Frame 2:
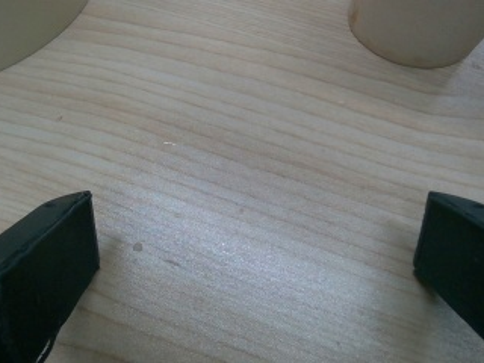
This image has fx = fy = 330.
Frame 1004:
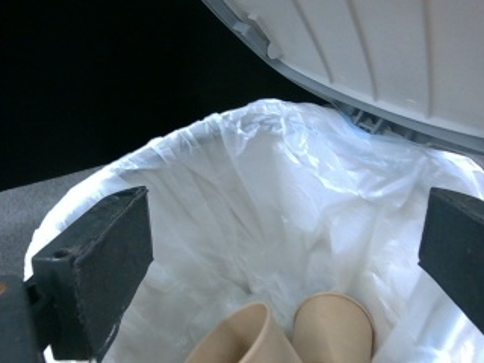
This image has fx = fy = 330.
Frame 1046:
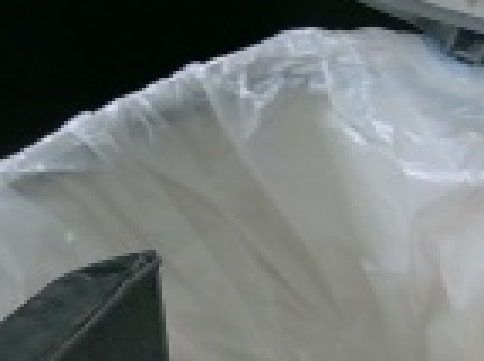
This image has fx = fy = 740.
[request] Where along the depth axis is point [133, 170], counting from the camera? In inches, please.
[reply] 11.1
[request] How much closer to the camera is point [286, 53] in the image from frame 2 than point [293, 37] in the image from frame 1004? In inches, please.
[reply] 2.0
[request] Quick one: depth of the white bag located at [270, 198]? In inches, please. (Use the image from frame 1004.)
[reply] 10.6
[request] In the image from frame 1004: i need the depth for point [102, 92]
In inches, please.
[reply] 38.0
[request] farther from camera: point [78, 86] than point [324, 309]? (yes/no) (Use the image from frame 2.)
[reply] yes
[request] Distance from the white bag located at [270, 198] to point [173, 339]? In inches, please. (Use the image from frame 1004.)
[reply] 5.5
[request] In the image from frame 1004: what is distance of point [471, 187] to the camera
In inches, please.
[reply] 6.6
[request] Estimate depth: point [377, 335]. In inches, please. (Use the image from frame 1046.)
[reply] 13.3
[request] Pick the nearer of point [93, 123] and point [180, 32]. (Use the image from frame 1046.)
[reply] point [93, 123]
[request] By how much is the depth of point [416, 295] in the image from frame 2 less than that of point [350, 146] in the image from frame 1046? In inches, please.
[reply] 7.3
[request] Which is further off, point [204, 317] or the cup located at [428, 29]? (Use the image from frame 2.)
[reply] cup located at [428, 29]
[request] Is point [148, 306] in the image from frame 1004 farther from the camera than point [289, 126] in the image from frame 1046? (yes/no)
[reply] no
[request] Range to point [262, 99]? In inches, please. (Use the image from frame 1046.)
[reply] 11.5
